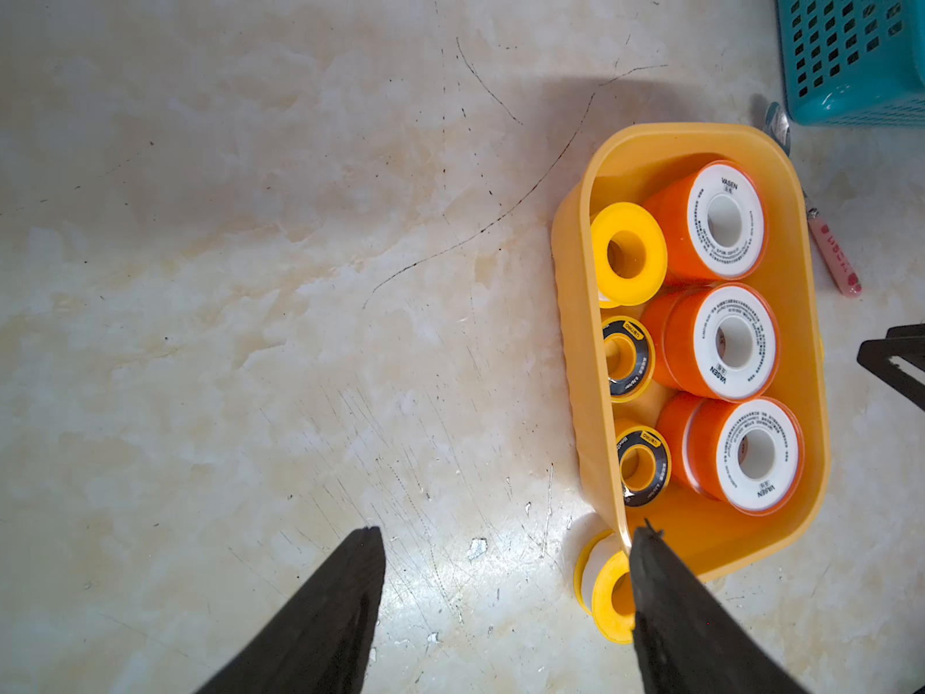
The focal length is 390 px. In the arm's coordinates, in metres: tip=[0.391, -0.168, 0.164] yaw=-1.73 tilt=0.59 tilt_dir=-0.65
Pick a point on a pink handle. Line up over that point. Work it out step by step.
Pink handle: at (837, 264)
Going straight down, the gripper lands at: (423, 435)
Gap right in the picture ≈ 0.347 m
Gap up in the picture ≈ 0.117 m
Picture right, in the arm's axes = (cos(yaw), sin(yaw)) = (cos(-1.73), sin(-1.73)) = (-0.159, -0.987)
Picture up, in the arm's axes = (-sin(yaw), cos(yaw)) = (0.987, -0.159)
Move = gap right · picture right + gap up · picture up = 0.347 · (-0.159, -0.987) + 0.117 · (0.987, -0.159) = (0.060, -0.361) m
New position = tip + move = (0.391, -0.168) + (0.060, -0.361) = (0.451, -0.529) m
Length of the move = √(0.060² + (-0.361)²) = 0.366 m
Lined up before the move (within 0.02 m)? 0.366 ≥ 0.02, so no
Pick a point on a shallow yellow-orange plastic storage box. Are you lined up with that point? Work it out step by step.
Shallow yellow-orange plastic storage box: at (718, 538)
Going straight down, the gripper lands at: (423, 435)
Gap right in the picture ≈ 0.183 m
Gap up in the picture ≈ -0.065 m
Picture right, in the arm's axes = (cos(yaw), sin(yaw)) = (cos(-1.73), sin(-1.73)) = (-0.159, -0.987)
Picture up, in the arm's axes = (-sin(yaw), cos(yaw)) = (0.987, -0.159)
Move = gap right · picture right + gap up · picture up = 0.183 · (-0.159, -0.987) + (-0.065) · (0.987, -0.159) = (-0.093, -0.170) m
New position = tip + move = (0.391, -0.168) + (-0.093, -0.170) = (0.298, -0.338) m
Length of the move = √((-0.093)² + (-0.170)²) = 0.194 m
Lined up (within 0.02 m)? 0.194 ≥ 0.02, so no
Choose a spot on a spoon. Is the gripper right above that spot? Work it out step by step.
Spoon: at (776, 124)
Going straight down, the gripper lands at: (423, 435)
Gap right in the picture ≈ 0.275 m
Gap up in the picture ≈ 0.217 m
Picture right, in the arm's axes = (cos(yaw), sin(yaw)) = (cos(-1.73), sin(-1.73)) = (-0.159, -0.987)
Picture up, in the arm's axes = (-sin(yaw), cos(yaw)) = (0.987, -0.159)
Move = gap right · picture right + gap up · picture up = 0.275 · (-0.159, -0.987) + 0.217 · (0.987, -0.159) = (0.170, -0.306) m
New position = tip + move = (0.391, -0.168) + (0.170, -0.306) = (0.561, -0.474) m
Length of the move = √(0.170² + (-0.306)²) = 0.350 m
Lined up (within 0.02 m)? 0.350 ≥ 0.02, so no
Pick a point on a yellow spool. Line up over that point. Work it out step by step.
Yellow spool: at (629, 244)
Going straight down, the gripper lands at: (423, 435)
Gap right in the picture ≈ 0.120 m
Gap up in the picture ≈ 0.109 m
Picture right, in the arm's axes = (cos(yaw), sin(yaw)) = (cos(-1.73), sin(-1.73)) = (-0.159, -0.987)
Picture up, in the arm's axes = (-sin(yaw), cos(yaw)) = (0.987, -0.159)
Move = gap right · picture right + gap up · picture up = 0.120 · (-0.159, -0.987) + 0.109 · (0.987, -0.159) = (0.089, -0.136) m
New position = tip + move = (0.391, -0.168) + (0.089, -0.136) = (0.480, -0.304) m
Length of the move = √(0.089² + (-0.136)²) = 0.163 m
Lined up before the move (within 0.02 m)? 0.163 ≥ 0.02, so no
